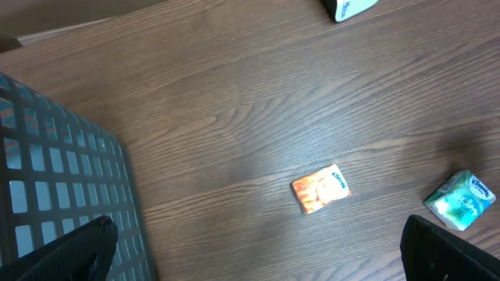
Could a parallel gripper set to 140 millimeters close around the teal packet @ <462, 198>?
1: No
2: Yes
2
